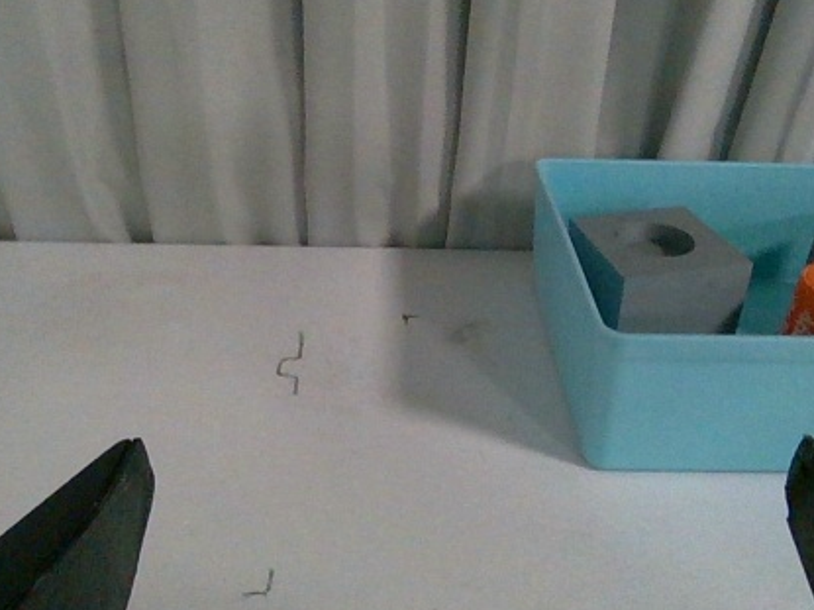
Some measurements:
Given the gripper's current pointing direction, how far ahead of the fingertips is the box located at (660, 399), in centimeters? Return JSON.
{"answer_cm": 25.6}
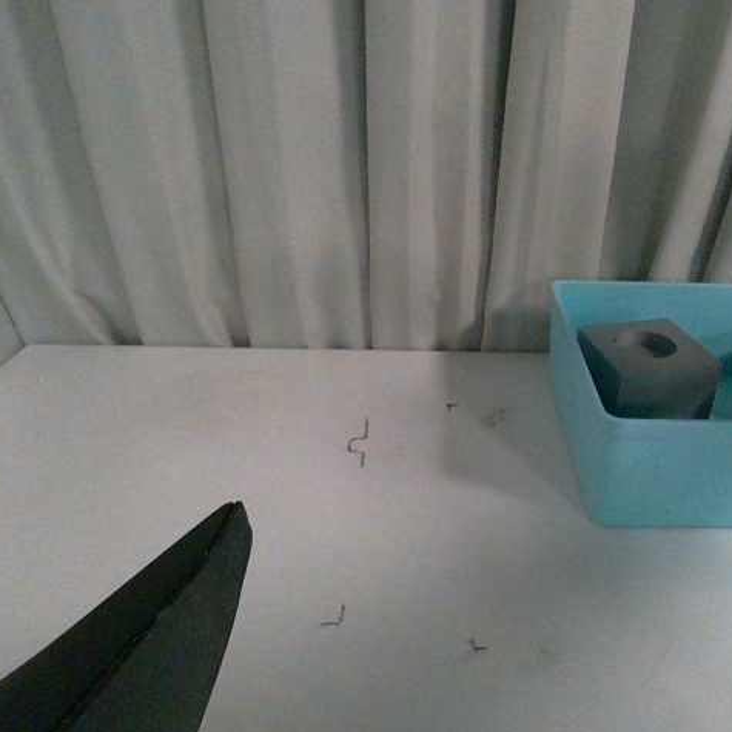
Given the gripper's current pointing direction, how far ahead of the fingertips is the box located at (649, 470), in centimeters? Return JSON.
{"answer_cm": 25.6}
